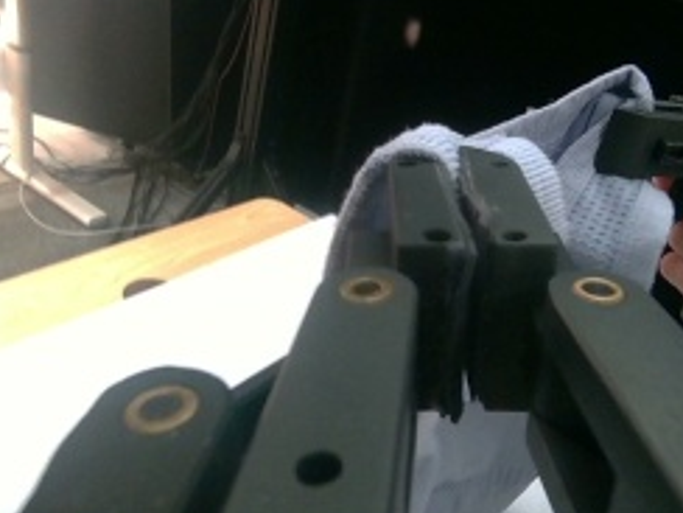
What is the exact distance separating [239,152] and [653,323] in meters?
1.678

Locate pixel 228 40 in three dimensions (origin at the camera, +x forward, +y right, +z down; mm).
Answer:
(1762, -316, -610)

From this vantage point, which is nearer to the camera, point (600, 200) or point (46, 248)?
point (600, 200)

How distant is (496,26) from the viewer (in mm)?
1285

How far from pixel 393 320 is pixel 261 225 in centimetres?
67.8

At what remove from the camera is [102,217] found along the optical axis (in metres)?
1.841

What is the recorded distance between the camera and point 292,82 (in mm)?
1625

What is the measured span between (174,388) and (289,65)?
160.8 centimetres

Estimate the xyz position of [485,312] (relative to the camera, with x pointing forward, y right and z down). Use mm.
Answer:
(88, 21, 8)

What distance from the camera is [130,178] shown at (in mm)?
2109

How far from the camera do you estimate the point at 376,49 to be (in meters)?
1.464

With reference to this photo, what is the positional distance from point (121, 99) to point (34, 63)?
0.839 feet

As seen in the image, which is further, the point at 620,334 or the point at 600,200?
the point at 600,200

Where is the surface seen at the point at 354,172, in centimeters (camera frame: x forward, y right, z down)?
(162.8, 3.7, -22.3)

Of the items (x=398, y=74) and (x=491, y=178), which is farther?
(x=398, y=74)

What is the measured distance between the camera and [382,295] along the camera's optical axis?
8.0 cm

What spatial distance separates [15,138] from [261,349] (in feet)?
5.513

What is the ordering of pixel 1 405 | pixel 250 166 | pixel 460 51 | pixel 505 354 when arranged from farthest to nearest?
pixel 250 166 > pixel 460 51 > pixel 1 405 > pixel 505 354

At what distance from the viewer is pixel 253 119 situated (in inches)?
64.23

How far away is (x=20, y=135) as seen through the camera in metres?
1.885

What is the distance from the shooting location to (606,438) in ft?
0.198

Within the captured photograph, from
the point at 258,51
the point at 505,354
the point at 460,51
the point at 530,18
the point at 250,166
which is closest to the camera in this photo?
the point at 505,354
